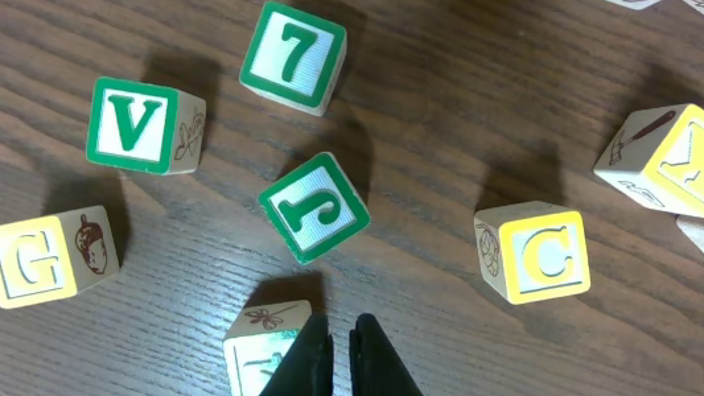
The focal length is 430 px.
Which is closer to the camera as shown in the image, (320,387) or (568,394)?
(320,387)

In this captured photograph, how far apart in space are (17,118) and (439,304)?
0.196m

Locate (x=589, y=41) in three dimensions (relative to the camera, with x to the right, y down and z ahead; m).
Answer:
(0.097, -0.064, 0.176)

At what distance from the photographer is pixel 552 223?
152mm

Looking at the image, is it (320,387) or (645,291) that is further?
(645,291)

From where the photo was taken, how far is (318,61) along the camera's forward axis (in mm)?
145

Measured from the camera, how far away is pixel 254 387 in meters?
0.157

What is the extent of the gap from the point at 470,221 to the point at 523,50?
0.073m

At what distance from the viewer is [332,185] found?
149 mm

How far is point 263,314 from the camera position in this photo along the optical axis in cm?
17.3

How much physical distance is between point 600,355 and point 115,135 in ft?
0.702

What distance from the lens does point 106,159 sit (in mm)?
146

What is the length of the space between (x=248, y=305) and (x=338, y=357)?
0.147ft

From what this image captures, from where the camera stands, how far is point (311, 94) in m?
0.146

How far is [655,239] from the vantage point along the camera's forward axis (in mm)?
184

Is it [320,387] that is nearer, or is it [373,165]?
[320,387]

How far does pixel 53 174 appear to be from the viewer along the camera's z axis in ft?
0.581

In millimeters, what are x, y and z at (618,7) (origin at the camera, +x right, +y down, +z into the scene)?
(108, -78, 174)

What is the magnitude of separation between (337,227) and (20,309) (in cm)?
14.9

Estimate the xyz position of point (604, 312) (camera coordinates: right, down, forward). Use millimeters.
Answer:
(108, 49, 187)
